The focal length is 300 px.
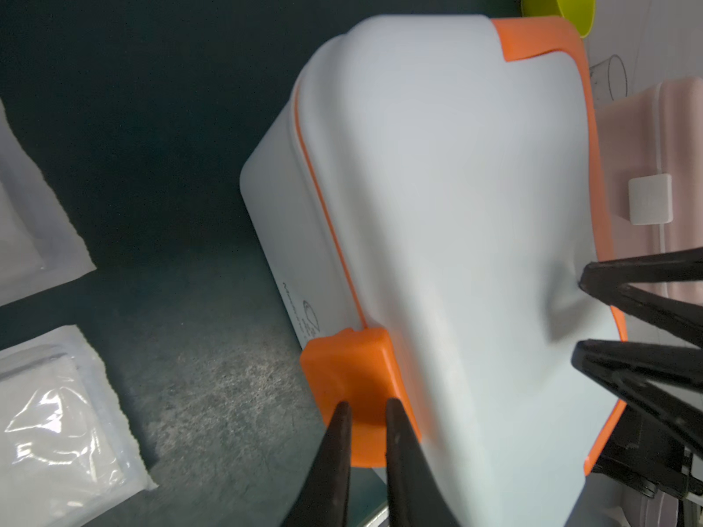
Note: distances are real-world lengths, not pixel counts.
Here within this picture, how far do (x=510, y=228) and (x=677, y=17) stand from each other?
59.5 centimetres

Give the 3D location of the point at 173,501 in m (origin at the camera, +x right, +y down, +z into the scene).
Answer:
(-0.108, 0.137, 0.191)

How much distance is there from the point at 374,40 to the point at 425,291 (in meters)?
0.068

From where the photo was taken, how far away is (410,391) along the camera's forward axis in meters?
0.098

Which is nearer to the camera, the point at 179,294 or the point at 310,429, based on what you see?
the point at 179,294

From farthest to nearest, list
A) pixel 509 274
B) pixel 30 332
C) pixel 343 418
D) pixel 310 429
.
1. pixel 310 429
2. pixel 30 332
3. pixel 509 274
4. pixel 343 418

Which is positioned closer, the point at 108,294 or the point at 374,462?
the point at 374,462

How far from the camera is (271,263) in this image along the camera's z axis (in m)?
0.204

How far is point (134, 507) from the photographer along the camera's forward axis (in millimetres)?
181

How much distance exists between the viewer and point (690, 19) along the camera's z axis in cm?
38.1

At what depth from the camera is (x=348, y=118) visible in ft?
0.265

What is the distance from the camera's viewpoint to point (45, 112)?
15.7 centimetres

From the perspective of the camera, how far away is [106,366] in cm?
17.2

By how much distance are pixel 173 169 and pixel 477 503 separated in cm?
21.8

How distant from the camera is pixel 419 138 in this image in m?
0.086

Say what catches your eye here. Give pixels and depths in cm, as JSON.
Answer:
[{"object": "orange clasp", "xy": [352, 360], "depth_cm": 9.7}]

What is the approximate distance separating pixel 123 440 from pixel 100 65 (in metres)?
0.194

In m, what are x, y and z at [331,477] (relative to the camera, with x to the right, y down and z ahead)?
(-0.004, 0.044, 0.067)
